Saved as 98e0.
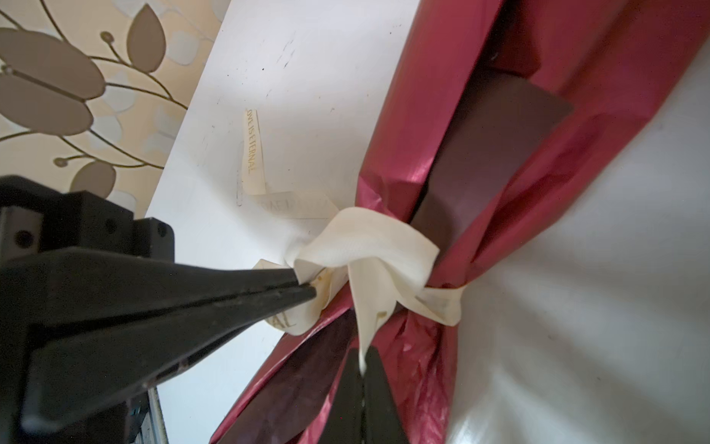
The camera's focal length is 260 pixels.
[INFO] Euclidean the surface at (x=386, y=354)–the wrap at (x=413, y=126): 4.2 in.
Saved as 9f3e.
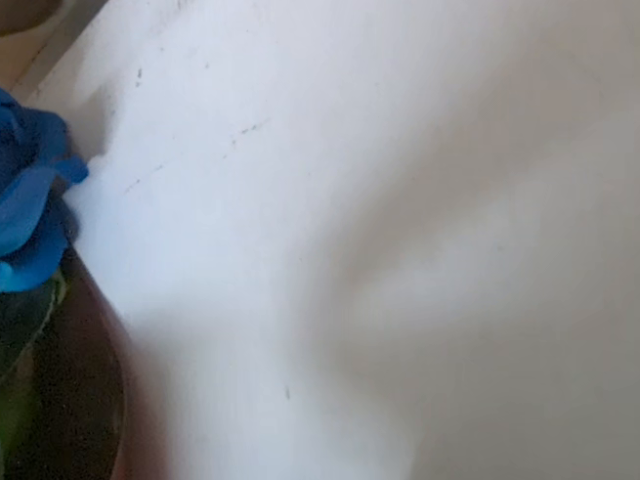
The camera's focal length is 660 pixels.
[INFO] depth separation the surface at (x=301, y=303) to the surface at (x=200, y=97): 0.8 in.
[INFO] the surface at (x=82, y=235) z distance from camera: 7.1 in.
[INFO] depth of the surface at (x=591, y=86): 3.3 in.
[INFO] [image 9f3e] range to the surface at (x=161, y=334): 6.0 in.
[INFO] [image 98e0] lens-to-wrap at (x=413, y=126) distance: 4.4 in.
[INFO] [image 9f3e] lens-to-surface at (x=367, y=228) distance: 4.3 in.
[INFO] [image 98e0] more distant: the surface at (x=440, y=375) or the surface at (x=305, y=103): The surface at (x=305, y=103).
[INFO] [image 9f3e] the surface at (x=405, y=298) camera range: 4.1 in.
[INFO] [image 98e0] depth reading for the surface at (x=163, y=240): 5.2 in.
